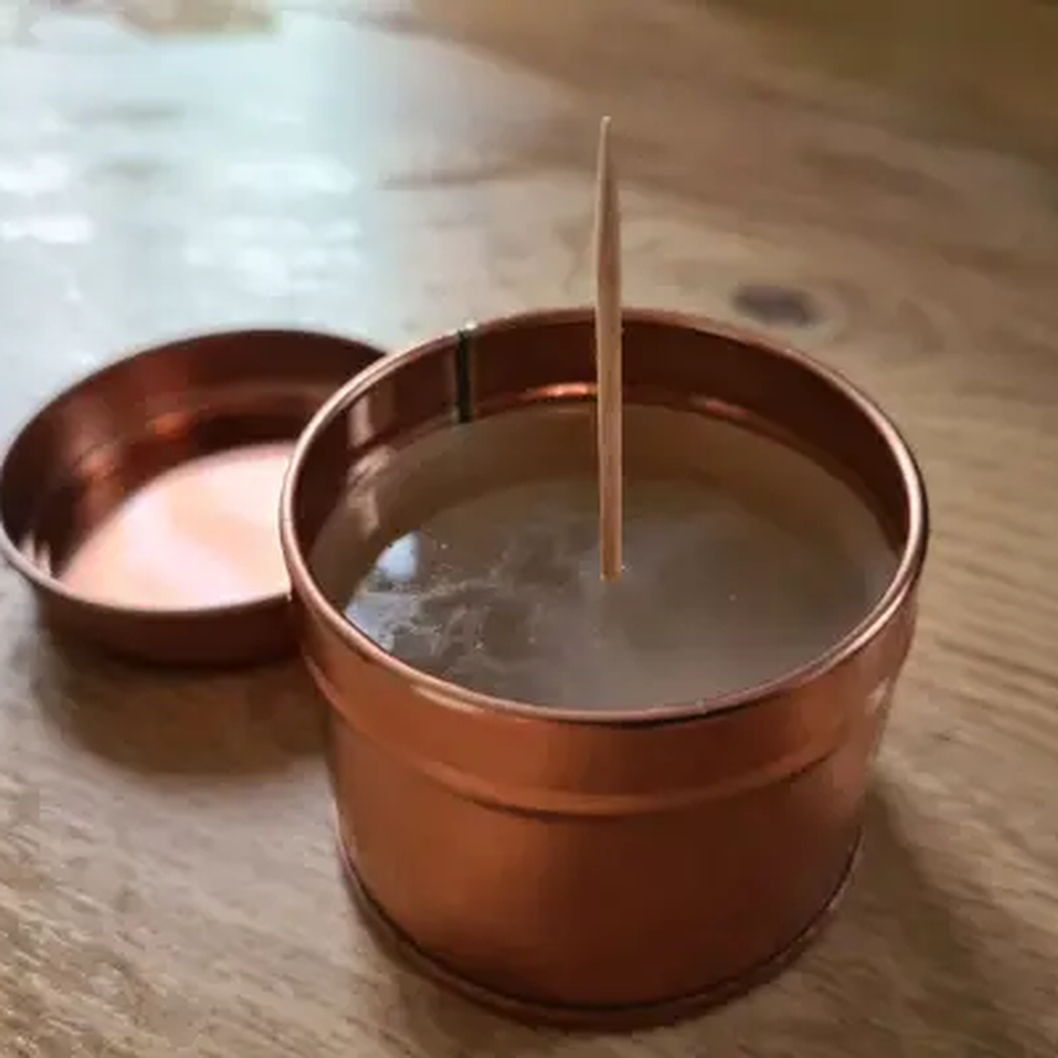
**Question:** I need the actual distance from the surface at (x=252, y=432) to the copper candle tin seen at (x=601, y=792), not the on-screen one. Report lengths in metres. Reply in plain English.
**Answer:** distance from the surface at (x=252, y=432) to the copper candle tin seen at (x=601, y=792) is roughly 0.117 metres

**Question:** What's the distance between the surface at (x=739, y=120) and the wax candle seen at (x=540, y=585) in metres? Reply in plain English.
**Answer:** The vector from the surface at (x=739, y=120) to the wax candle seen at (x=540, y=585) has a length of 0.168 metres.

**Question:** camera to the candle tin lid seen at (x=167, y=495) distance pls
Report lengths in metres. Reply in plain English.
**Answer:** The camera is separated from the candle tin lid seen at (x=167, y=495) by 0.362 metres.

**Question:** Please report the distance between the lens and the wax candle seen at (x=540, y=585). Report lengths in metres. Reply in plain English.
**Answer:** In camera coordinates, the wax candle seen at (x=540, y=585) has a depth of 0.307 metres.

